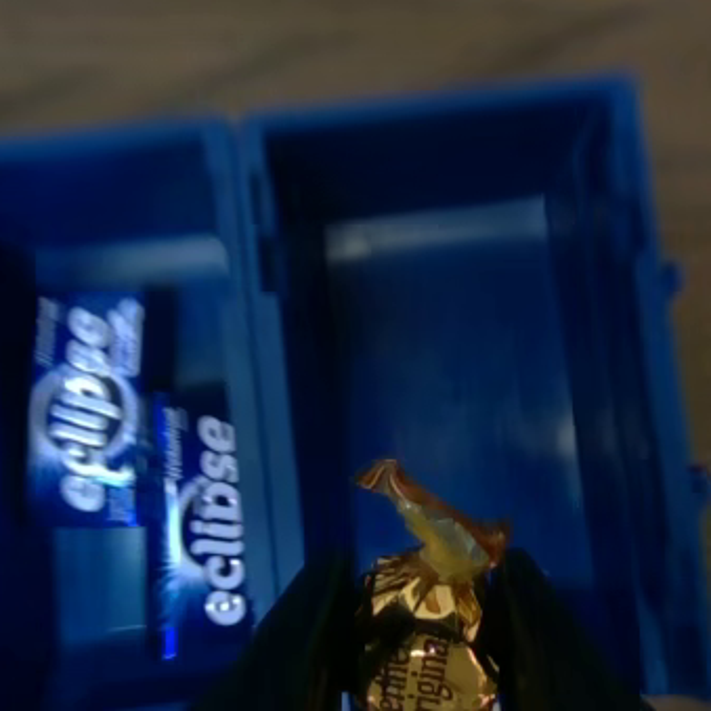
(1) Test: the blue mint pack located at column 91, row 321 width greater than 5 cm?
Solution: Nope.
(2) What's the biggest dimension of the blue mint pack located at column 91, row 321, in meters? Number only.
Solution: 0.072
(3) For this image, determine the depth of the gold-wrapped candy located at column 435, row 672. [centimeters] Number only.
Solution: 7.9
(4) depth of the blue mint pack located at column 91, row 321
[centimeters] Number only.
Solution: 21.3
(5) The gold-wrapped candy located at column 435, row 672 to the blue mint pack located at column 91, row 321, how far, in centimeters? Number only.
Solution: 17.7
